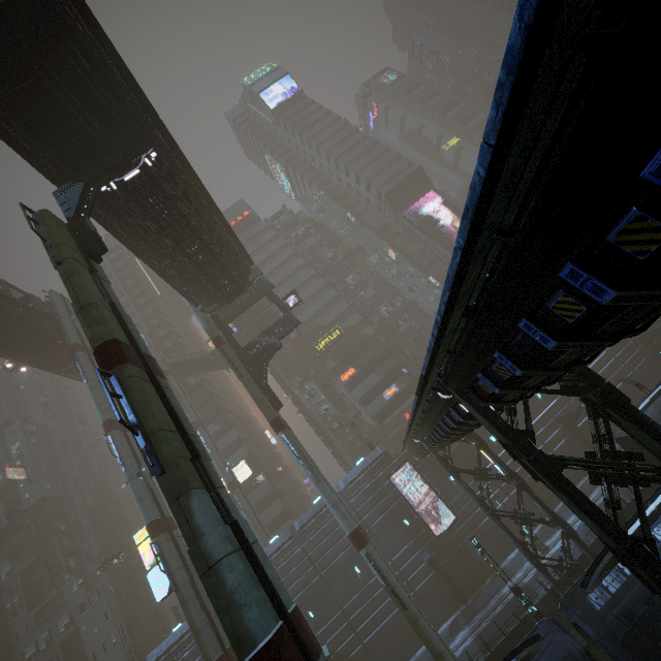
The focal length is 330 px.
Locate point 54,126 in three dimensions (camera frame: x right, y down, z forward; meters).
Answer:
(-11.42, -8.43, 13.66)

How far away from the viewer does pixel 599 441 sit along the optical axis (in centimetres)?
873

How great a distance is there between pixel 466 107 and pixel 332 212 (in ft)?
144

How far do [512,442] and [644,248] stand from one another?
6.85m

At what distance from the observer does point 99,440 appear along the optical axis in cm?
6988

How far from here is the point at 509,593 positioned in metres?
24.1

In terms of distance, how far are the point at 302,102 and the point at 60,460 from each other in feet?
276

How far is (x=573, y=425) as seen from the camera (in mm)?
30656

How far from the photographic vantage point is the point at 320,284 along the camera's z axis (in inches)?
2163

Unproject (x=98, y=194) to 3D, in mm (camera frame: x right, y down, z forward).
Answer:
(-11455, -6710, 16328)

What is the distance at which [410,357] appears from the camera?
165 ft

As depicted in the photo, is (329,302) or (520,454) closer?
(520,454)

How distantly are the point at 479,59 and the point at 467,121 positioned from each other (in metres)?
19.2

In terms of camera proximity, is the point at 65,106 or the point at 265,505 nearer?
the point at 65,106

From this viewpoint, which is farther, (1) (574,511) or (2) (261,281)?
(2) (261,281)

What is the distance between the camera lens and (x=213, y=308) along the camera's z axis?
26578mm

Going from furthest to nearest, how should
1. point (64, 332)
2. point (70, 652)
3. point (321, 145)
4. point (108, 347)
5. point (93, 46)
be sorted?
point (321, 145) → point (70, 652) → point (64, 332) → point (93, 46) → point (108, 347)

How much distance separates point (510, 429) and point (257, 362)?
21.9m

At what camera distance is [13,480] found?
52.6 metres

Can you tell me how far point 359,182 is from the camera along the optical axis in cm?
6284

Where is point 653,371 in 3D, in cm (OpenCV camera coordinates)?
(3210, 406, 3288)

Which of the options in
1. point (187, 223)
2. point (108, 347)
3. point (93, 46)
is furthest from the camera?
point (187, 223)

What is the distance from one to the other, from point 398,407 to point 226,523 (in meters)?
38.9
